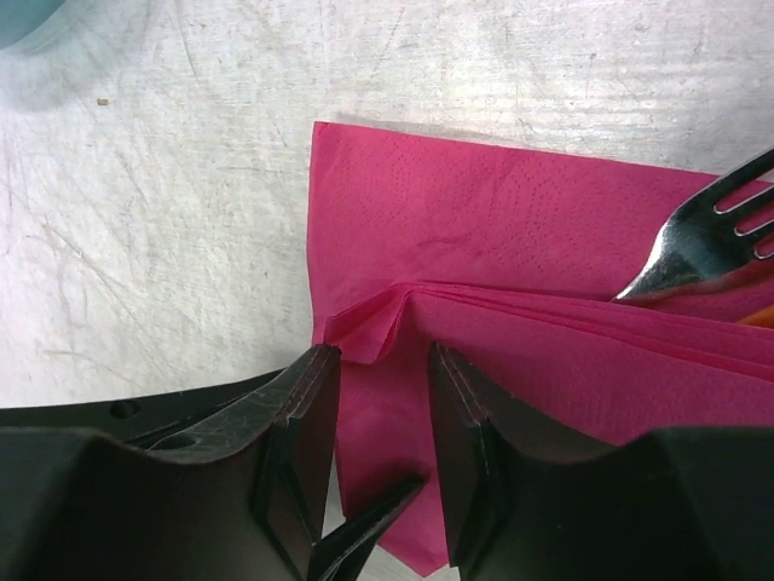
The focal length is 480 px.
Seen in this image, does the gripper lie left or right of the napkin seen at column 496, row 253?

left

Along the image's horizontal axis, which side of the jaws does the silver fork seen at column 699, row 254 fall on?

right

